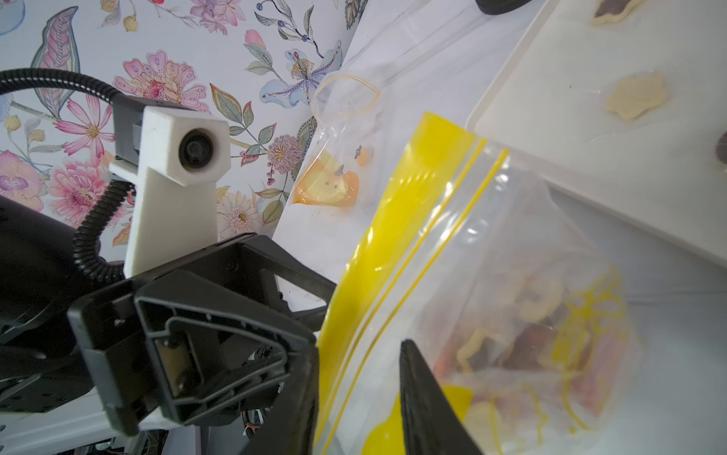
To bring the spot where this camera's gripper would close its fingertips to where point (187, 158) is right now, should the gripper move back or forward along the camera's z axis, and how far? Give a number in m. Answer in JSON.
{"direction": "forward", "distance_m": 0.028}

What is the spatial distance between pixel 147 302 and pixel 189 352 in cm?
2.8

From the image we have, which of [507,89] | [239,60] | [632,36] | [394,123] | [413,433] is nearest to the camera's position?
[413,433]

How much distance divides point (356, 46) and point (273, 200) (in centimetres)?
38.8

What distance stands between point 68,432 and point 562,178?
396mm

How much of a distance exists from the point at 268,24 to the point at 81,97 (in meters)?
0.35

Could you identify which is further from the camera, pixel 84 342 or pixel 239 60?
pixel 239 60

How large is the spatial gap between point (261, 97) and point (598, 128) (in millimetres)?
581

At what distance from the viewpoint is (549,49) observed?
0.789 ft

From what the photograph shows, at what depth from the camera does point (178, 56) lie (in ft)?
1.57

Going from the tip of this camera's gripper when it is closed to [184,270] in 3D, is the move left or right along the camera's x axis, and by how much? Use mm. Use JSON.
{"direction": "left", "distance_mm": 84}

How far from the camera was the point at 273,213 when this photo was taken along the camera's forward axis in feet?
2.19

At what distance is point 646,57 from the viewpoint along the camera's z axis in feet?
0.61

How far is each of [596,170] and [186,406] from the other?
29.0 cm

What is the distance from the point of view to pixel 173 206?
0.13m

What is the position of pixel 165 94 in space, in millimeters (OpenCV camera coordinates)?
(-360, -218, 483)

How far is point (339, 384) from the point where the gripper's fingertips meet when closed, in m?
0.01

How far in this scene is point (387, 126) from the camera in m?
0.40

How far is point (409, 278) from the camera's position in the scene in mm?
92

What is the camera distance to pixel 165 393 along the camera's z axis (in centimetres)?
11.2

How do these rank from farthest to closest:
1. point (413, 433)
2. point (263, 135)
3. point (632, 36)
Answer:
1. point (263, 135)
2. point (632, 36)
3. point (413, 433)

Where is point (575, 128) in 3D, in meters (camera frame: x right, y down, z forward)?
(0.181, -0.068, 0.208)

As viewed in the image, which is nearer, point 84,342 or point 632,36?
point 84,342

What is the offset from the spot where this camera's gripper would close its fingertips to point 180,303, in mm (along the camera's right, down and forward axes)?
(-73, -18, 11)

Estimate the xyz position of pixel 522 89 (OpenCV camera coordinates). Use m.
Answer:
(0.165, -0.118, 0.249)

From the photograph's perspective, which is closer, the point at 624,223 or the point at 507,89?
the point at 624,223

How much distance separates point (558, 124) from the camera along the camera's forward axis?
8.59 inches
